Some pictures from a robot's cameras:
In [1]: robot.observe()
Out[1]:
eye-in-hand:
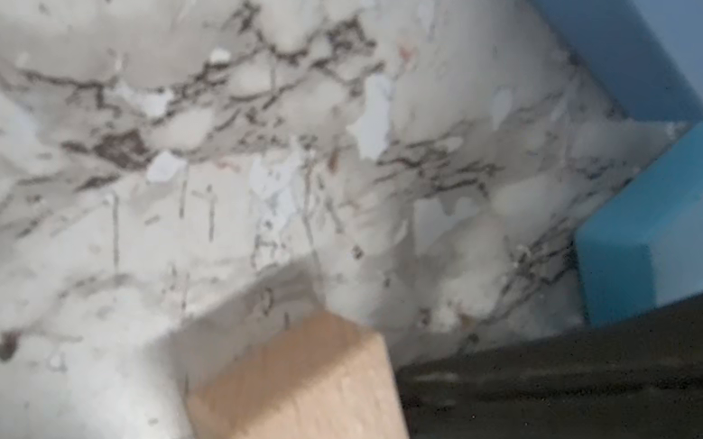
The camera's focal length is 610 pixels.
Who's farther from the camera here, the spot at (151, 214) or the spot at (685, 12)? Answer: spot at (685, 12)
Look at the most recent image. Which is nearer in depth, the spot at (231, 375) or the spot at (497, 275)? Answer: spot at (231, 375)
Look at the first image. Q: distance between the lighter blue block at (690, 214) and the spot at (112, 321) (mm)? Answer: 120
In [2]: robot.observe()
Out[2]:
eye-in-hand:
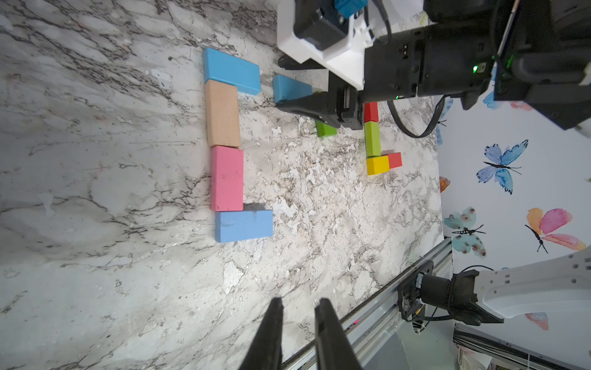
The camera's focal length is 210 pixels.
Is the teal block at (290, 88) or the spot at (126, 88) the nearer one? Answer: spot at (126, 88)
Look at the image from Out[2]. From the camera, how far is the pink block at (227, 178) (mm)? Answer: 206
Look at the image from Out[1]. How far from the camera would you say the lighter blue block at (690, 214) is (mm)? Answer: 150
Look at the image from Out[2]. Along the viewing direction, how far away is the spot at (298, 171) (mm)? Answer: 289
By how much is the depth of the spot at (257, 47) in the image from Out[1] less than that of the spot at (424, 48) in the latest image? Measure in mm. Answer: 77
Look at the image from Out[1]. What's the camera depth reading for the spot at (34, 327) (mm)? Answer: 75
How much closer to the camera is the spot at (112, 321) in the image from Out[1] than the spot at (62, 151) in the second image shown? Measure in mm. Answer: 64
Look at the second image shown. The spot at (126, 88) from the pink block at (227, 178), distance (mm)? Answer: 105
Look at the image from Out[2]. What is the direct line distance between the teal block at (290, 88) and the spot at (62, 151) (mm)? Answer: 220
